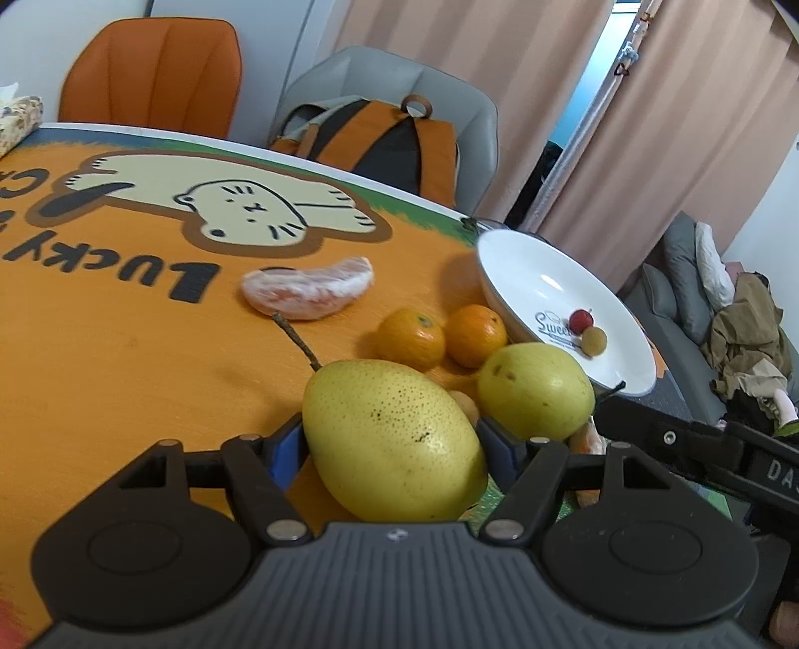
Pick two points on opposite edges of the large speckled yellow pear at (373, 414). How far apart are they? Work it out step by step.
Real size ≈ 5.3 cm
Endpoints: (304, 433), (450, 394)
Size in pixels = √((450 − 304)² + (433 − 394)²) = 151 px
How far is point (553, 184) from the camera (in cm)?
142.1
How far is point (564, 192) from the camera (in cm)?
143.6
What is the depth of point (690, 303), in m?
1.489
